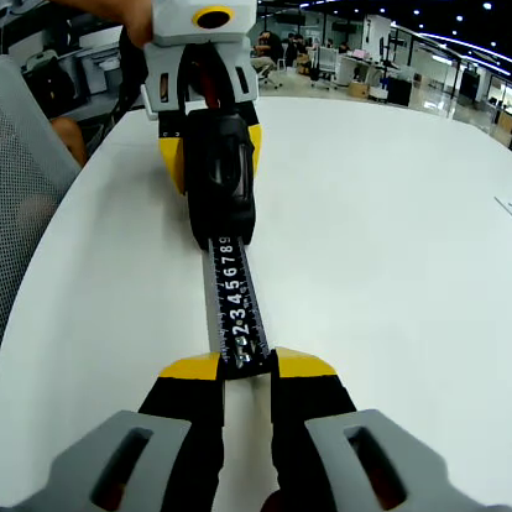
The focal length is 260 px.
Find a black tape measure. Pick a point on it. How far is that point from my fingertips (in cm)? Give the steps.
Where the fingertips would meet: pixel (249, 348), depth ≈ 12.5 cm
Black tape measure: pixel (245, 351), depth ≈ 11.6 cm
Ahead = object depth − fingertip depth = 11.6 − 12.5 = -0.9 cm
Right of the fingertips ≈ -0.2 cm
Down from the fingertips ≈ -0.3 cm
Straight-line distance = √(ahead² + right² + down²) = √((-0.9)² + (-0.2)² + (-0.3)²) = 1.0 cm
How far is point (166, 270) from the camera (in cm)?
17.2
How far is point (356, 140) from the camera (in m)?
0.356
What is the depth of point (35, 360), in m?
0.110
